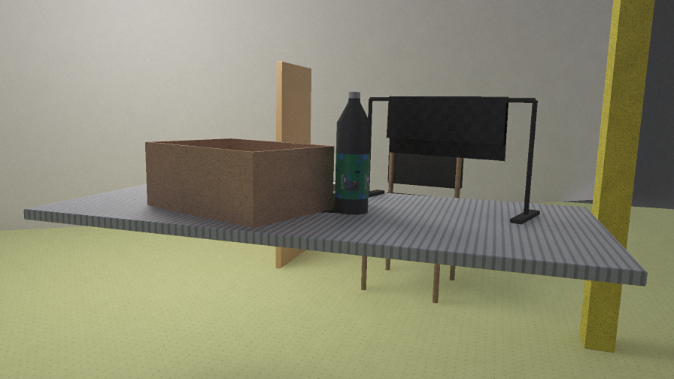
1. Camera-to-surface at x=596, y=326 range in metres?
2.03
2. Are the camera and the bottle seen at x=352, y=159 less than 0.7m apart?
No.
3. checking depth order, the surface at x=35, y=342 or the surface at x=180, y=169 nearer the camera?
surface at x=180, y=169
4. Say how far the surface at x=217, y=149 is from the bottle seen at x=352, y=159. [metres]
0.33
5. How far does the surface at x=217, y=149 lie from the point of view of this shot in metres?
1.18
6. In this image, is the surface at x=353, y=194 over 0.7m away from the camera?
Yes.
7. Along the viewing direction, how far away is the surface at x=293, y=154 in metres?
1.23
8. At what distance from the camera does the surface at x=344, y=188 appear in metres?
1.31
